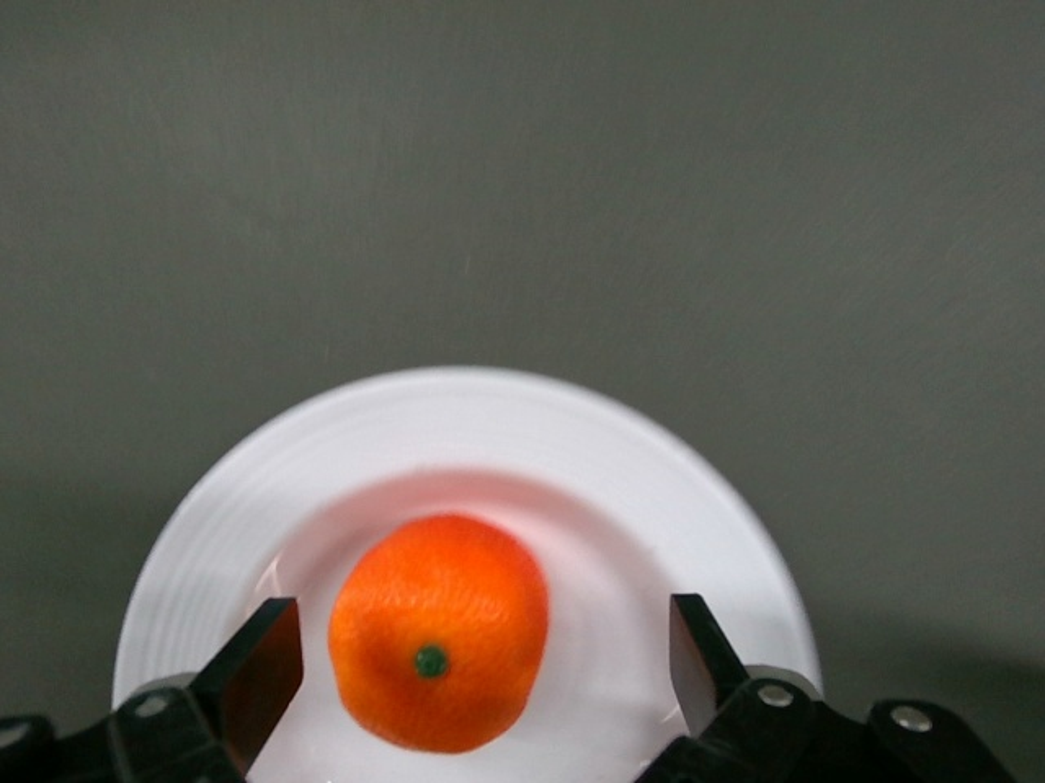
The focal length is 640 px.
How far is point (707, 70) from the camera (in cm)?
21.7
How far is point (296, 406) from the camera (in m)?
0.228
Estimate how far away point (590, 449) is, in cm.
19.3
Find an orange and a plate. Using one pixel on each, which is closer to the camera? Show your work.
Orange: at (436, 637), depth ≈ 16.6 cm
Plate: at (629, 521), depth ≈ 19.4 cm
Compare the depths: 16.6 < 19.4
Answer: orange
